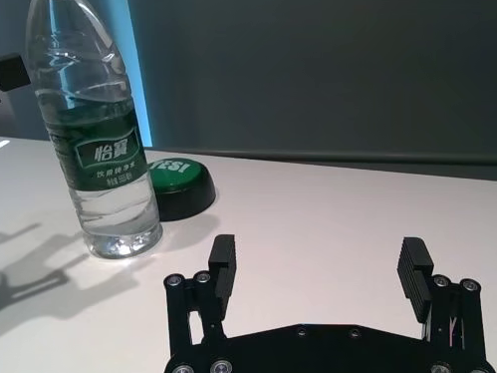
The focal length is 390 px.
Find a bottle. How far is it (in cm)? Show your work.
Position in the image: (74, 59)
Edges: (43, 115), (130, 88)
Span in the image = √((130 - 43)² + (115 - 88)²) = 91 px
Real span ≈ 6.3 cm
Distance from the camera = focal length × real span / span in the image = 390 × 6.3 / 91 = 27.0 cm
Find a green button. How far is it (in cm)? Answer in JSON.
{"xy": [171, 174], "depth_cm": 39.6}
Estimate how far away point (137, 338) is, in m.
0.266
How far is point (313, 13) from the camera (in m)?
0.865
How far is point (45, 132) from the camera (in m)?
0.692
